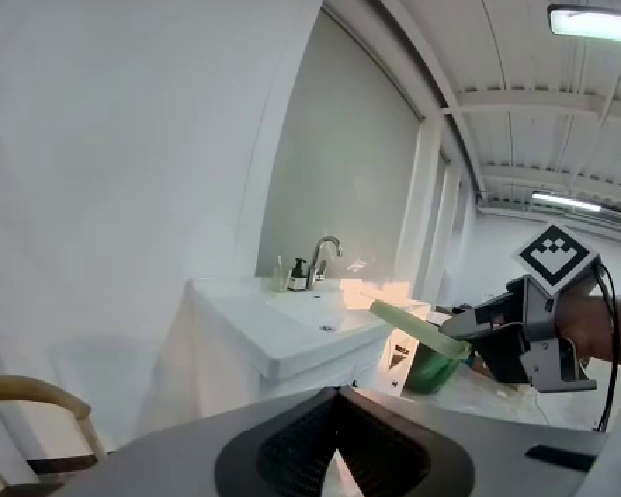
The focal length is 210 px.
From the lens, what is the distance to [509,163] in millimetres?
2793

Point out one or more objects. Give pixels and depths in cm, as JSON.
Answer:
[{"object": "tray", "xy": [417, 332], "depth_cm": 22.7}]

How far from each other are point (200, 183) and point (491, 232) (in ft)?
18.833

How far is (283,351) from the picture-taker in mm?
358

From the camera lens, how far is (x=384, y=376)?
0.775 metres

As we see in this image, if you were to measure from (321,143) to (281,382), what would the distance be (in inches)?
48.07

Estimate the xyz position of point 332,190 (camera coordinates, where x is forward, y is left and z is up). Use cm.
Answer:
(131.7, -13.2, 36.7)

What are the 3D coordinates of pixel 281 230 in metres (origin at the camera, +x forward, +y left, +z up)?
(1.098, 0.148, 0.091)

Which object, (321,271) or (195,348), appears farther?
(321,271)

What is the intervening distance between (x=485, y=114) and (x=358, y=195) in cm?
236.0

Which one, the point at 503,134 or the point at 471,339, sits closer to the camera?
the point at 471,339

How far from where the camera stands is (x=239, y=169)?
0.770 m

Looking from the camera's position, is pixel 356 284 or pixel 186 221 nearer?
pixel 186 221

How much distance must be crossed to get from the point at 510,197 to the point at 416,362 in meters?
5.235

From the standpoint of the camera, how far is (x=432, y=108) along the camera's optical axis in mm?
1940

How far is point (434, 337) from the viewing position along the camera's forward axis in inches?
8.45

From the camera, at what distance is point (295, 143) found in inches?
42.92

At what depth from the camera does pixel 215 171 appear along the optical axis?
71.4 centimetres
